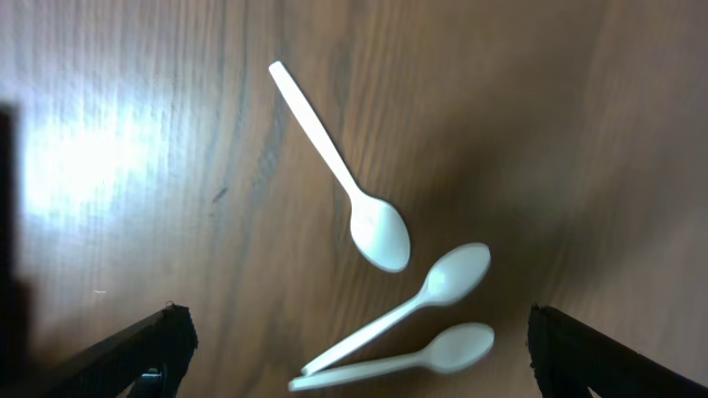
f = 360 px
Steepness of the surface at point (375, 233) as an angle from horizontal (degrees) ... 1°
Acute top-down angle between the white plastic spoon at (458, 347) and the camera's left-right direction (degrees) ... 12°
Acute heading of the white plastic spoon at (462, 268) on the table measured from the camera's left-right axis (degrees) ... 36°
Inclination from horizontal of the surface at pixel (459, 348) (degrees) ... 1°
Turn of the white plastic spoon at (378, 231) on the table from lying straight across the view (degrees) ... 64°
